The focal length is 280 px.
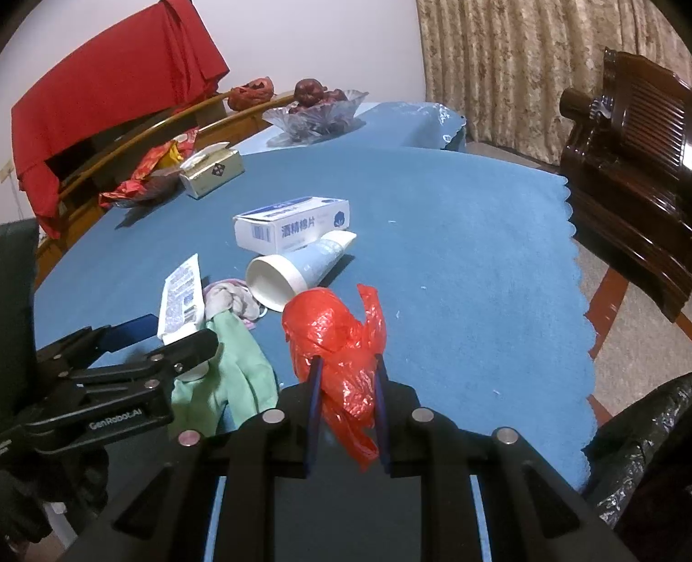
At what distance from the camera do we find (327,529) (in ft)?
0.342

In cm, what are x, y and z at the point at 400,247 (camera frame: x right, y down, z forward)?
(5.1, -3.1, 25.5)

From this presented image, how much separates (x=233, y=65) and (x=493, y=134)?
188.5 cm

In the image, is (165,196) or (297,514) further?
(165,196)

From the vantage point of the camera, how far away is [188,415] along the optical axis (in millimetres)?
151

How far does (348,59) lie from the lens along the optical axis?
155.0 centimetres

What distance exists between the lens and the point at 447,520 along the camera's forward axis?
0.037m

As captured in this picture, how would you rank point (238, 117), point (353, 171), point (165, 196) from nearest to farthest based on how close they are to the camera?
point (353, 171) → point (165, 196) → point (238, 117)

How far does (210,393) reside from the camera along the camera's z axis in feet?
0.524

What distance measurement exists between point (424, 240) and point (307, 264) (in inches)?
4.69

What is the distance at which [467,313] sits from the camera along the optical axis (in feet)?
0.626

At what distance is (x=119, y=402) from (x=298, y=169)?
1.441ft

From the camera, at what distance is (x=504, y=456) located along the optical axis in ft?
0.173

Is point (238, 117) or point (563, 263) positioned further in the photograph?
point (238, 117)

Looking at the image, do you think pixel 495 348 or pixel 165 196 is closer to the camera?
pixel 495 348

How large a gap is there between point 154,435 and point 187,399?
0.173 feet

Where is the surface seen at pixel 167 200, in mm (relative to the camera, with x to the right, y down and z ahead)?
(-421, -195, 548)

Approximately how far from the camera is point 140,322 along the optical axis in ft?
0.592

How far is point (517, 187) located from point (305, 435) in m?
0.361

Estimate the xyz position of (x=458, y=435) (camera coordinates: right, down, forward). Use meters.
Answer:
(0.031, 0.042, 0.063)

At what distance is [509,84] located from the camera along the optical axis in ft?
4.483

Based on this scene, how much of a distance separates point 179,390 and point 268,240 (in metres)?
0.133

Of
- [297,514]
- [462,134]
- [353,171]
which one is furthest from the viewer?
[462,134]
